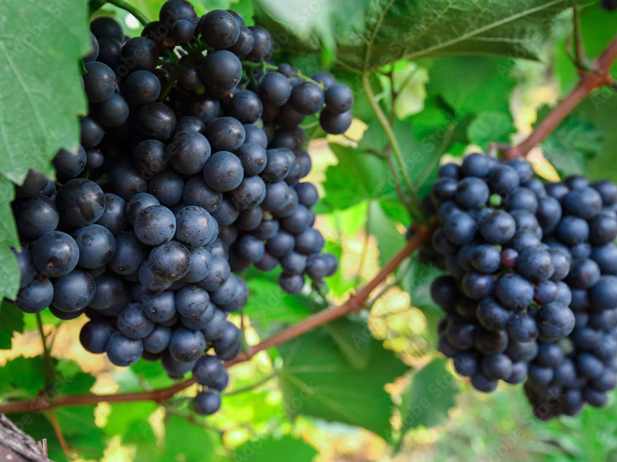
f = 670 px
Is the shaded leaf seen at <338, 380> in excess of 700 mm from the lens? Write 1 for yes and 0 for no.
0
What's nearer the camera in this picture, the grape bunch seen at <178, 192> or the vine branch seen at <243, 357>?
The grape bunch, by the look of it.
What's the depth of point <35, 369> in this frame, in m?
Looks like 0.335 m.
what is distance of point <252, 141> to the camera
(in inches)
9.8 in, roughly.
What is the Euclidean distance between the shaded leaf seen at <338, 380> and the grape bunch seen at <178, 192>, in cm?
I'd say 20.7 cm.
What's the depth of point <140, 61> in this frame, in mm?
Around 234 mm.
